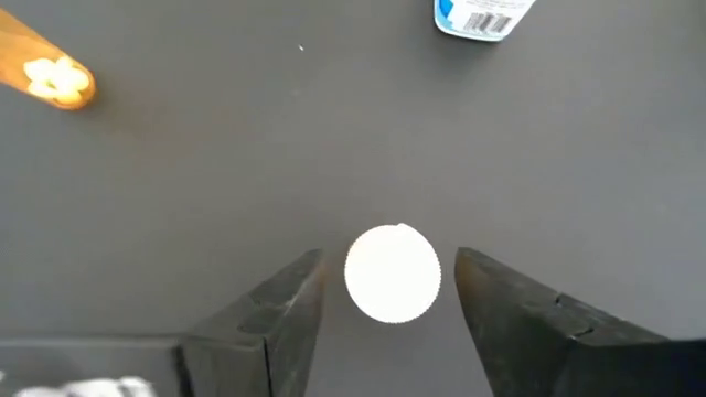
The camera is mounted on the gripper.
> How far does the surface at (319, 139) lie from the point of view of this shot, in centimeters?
16.6 centimeters
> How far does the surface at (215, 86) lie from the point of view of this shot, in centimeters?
16.6 centimeters
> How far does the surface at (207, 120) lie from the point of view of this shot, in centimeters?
16.4 centimeters
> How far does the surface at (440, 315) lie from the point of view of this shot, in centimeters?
16.0 centimeters
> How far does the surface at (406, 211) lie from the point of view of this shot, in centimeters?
16.4 centimeters
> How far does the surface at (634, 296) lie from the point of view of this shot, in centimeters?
16.5 centimeters
